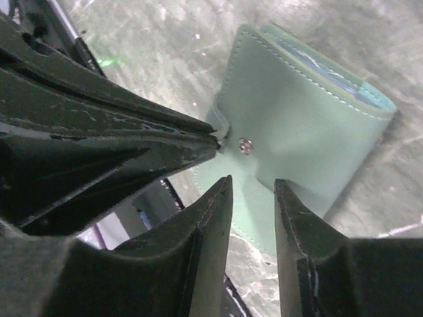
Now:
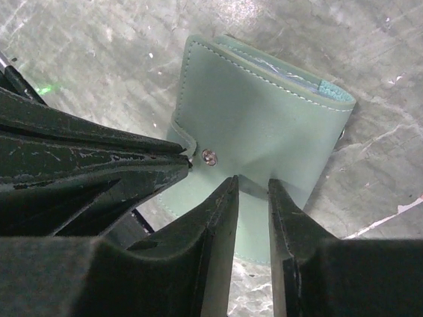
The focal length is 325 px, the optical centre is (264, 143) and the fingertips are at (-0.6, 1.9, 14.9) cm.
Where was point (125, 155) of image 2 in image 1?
[156, 126]
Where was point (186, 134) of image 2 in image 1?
[222, 117]
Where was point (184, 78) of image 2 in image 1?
[231, 65]
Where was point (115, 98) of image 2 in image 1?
[162, 74]
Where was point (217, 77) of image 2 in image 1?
[261, 68]
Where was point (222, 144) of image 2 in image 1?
[257, 132]
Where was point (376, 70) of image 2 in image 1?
[414, 69]
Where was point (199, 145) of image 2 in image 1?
[233, 129]
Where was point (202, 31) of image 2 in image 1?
[246, 16]
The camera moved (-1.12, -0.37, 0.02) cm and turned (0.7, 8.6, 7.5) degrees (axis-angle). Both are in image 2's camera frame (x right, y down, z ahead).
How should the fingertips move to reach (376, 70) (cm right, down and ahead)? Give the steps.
In image 1: (414, 69)
Lens distortion: small
Corrected for the turn = (414, 69) rotated by (-0.7, -8.6, -7.5) degrees = (348, 62)
Parallax in x = 348 - 376 = -28 px
Pixels from centre = 348 - 264 = 84 px
Depth = (focal length · move right - pixels from centre · move ahead) / parallax = (325 · (-1.12) - 84 · 0.02) / (-28) = (-364 - 1.68) / (-28) = -365.68 / (-28) = 13.1 cm
Right of the camera = (x - centre x) · depth / focal length = (376 - 264) · 13.1 / 325 = 4.5 cm
Down from the camera = (y - centre y) · depth / focal length = (70 - 143) · 13.1 / 325 = -2.9 cm
Offset = (right, down, depth) - fingertips = (4.5, -2.9, 13.1) - (-0.6, 1.9, 14.9) = (5.1, -4.8, -1.8) cm
Between the fingers? no
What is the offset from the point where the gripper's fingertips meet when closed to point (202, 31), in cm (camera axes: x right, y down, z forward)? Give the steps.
In image 1: (246, 16)
Lens distortion: small
Corrected for the turn = (246, 16) rotated by (-0.7, -8.6, -7.5) degrees = (180, 24)
Parallax in x = 180 - 202 = -22 px
Pixels from centre = 180 - 264 = -84 px
Depth = (focal length · move right - pixels from centre · move ahead) / parallax = (325 · (-1.12) - (-84) · 0.02) / (-22) = (-364 - (-1.68)) / (-22) = -362.32 / (-22) = 16.5 cm
Right of the camera = (x - centre x) · depth / focal length = (202 - 264) · 16.5 / 325 = -3.1 cm
Down from the camera = (y - centre y) · depth / focal length = (31 - 143) · 16.5 / 325 = -5.7 cm
Offset = (right, down, depth) - fingertips = (-3.1, -5.7, 16.5) - (-0.6, 1.9, 14.9) = (-2.5, -7.6, 1.6) cm
Between the fingers? no
